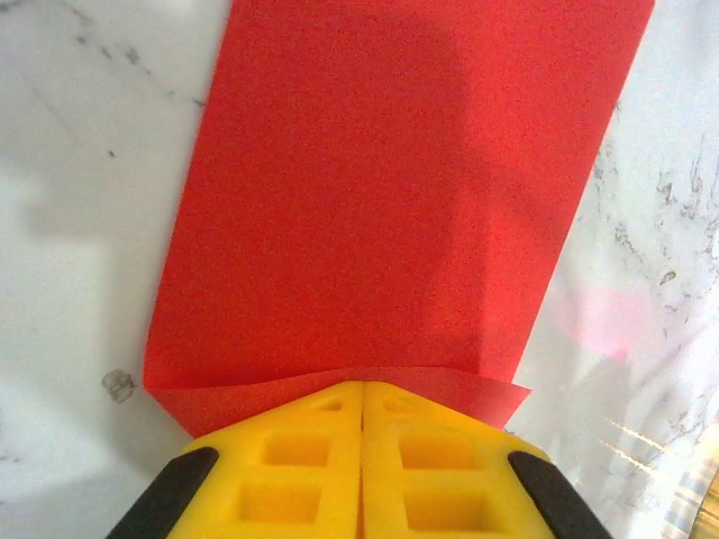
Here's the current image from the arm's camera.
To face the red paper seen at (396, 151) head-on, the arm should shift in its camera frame up.
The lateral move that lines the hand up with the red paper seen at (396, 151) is 0.2 inches to the right.
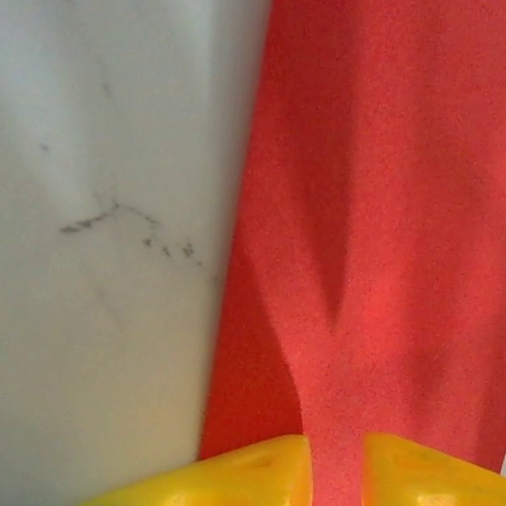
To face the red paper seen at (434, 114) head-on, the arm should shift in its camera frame up.
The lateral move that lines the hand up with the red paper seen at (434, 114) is 0.6 inches to the right.
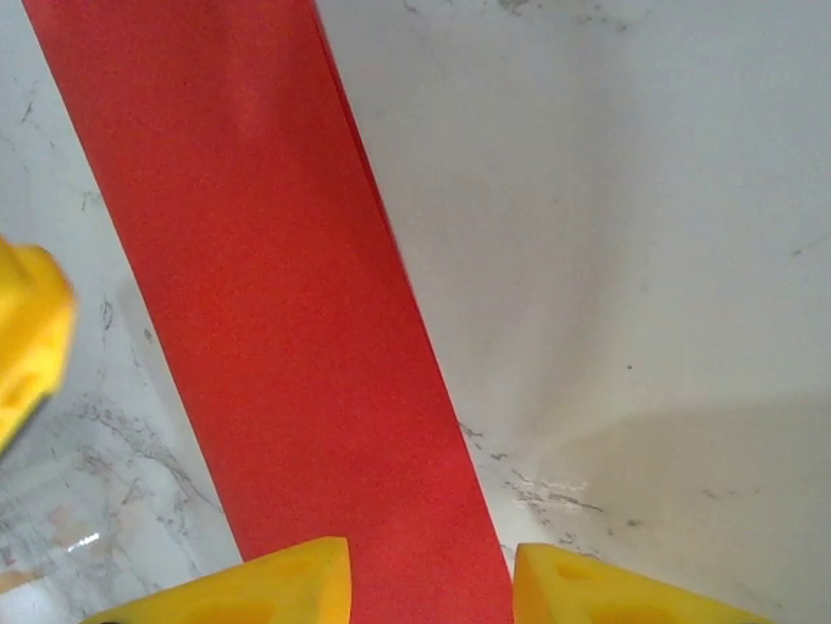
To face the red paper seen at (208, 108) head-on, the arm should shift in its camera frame up.
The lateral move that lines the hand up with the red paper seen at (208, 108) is 2.1 inches to the left.
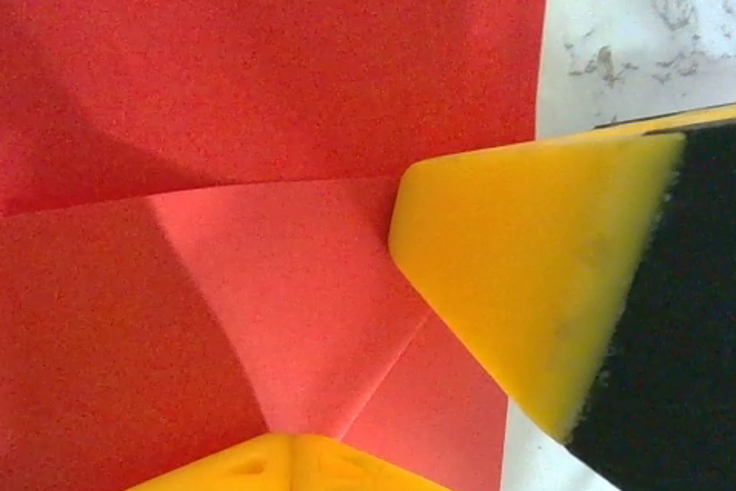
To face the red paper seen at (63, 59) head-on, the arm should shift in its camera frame up.
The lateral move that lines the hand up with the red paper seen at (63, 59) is 1.0 inches to the left.
